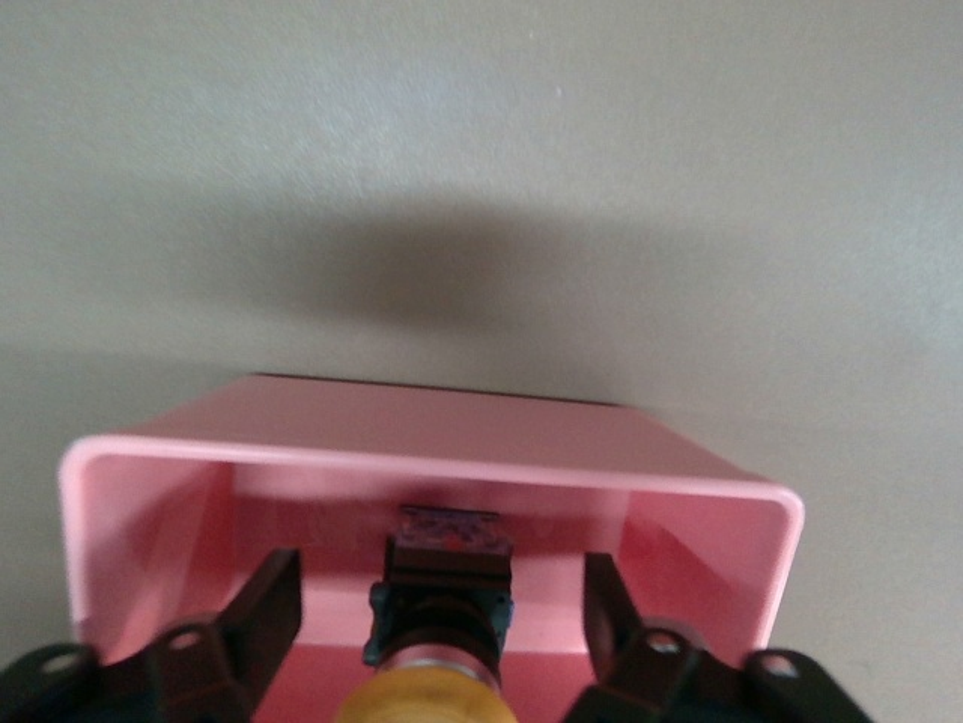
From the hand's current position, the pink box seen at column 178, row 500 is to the left.
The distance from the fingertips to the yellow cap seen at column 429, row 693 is 5cm.
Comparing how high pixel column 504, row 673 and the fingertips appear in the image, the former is lower.
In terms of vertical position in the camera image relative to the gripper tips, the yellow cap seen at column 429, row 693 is further down.
